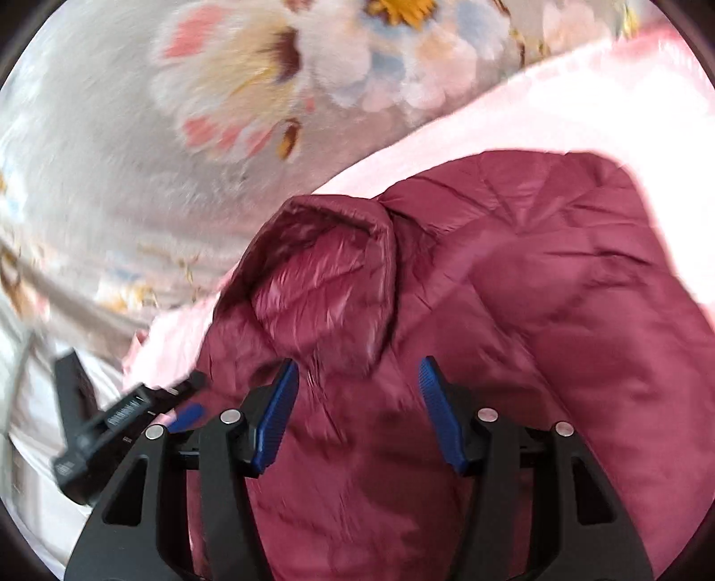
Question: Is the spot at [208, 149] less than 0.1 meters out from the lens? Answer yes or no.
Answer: No

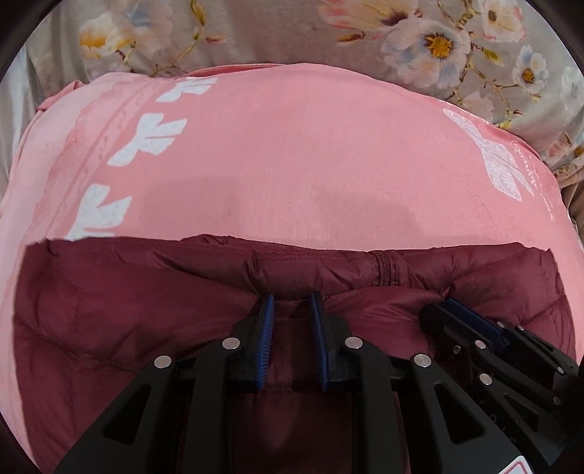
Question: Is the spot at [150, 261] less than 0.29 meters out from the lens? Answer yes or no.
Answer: Yes

